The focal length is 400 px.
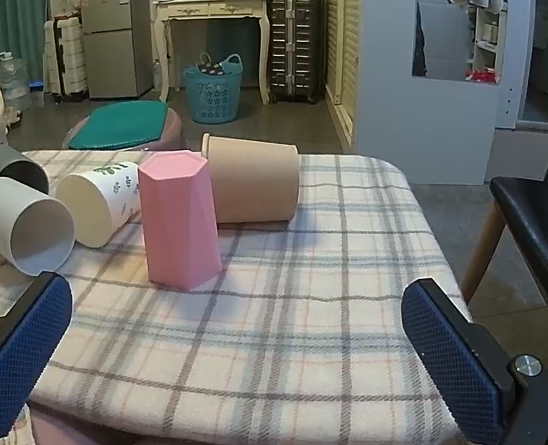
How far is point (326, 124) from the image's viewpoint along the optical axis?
2.190 m

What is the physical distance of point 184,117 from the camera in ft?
7.461

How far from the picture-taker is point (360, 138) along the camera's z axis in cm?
147.0

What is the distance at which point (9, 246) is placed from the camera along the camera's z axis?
265mm

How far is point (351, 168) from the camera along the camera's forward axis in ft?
1.615

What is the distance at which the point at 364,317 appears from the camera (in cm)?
28.0

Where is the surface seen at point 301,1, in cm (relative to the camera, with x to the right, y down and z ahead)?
(19.3, -133.6, 215.6)

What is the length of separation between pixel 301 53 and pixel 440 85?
4.052ft

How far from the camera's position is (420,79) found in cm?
132.9

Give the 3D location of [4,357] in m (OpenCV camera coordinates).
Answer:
(-0.057, 0.032, 0.069)

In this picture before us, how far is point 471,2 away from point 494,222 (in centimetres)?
96.1

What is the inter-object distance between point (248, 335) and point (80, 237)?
188 millimetres

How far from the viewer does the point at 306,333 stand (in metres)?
0.268

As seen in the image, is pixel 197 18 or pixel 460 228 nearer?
pixel 460 228

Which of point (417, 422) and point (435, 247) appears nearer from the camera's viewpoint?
point (417, 422)

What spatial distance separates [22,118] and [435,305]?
9.712 ft

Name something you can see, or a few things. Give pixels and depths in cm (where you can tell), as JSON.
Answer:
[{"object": "pink faceted cup", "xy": [178, 229], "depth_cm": 28.2}, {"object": "tan cup", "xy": [255, 184], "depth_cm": 34.6}, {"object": "light grey cup", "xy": [24, 226]}, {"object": "dark grey cup", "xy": [8, 168], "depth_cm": 34.1}]

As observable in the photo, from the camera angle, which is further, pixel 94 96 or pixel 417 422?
pixel 94 96
